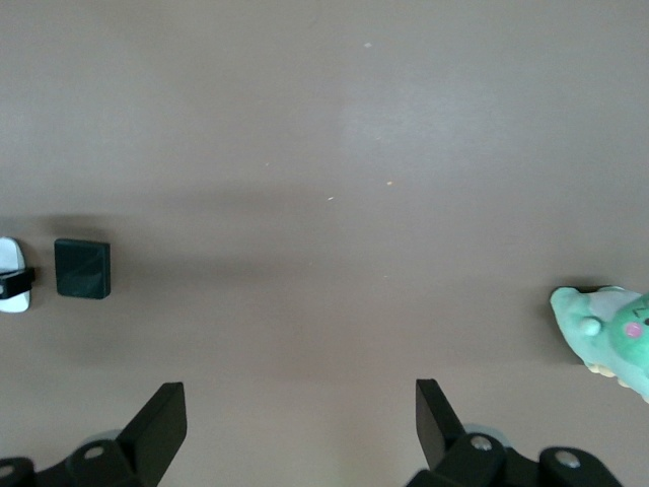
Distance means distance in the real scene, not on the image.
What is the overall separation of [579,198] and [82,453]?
1.976 ft

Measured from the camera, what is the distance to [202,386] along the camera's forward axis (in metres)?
0.61

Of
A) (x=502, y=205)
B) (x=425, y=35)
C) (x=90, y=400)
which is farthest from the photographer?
(x=90, y=400)

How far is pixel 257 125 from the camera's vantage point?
520 mm

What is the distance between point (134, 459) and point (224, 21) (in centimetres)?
51.7

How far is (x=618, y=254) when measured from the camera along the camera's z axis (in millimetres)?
545

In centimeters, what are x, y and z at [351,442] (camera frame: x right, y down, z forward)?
(3.9, 31.8, 62.7)

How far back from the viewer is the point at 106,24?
0.50 metres

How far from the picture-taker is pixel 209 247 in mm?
560

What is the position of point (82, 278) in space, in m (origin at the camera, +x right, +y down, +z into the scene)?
(-0.350, 0.048, 0.558)

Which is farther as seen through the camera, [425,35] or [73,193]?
[73,193]

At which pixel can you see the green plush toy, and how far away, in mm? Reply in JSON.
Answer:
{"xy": [609, 330], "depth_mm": 457}

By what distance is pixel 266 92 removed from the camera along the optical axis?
0.51m

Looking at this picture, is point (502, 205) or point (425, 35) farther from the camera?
point (502, 205)

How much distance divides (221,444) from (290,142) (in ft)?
1.61

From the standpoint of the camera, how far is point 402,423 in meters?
0.62

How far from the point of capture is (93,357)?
23.85 inches

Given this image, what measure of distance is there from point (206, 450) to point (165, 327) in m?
0.22
